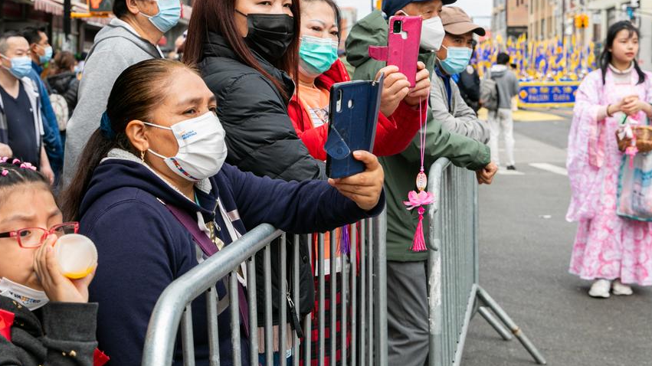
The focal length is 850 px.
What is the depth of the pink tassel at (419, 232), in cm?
302.1
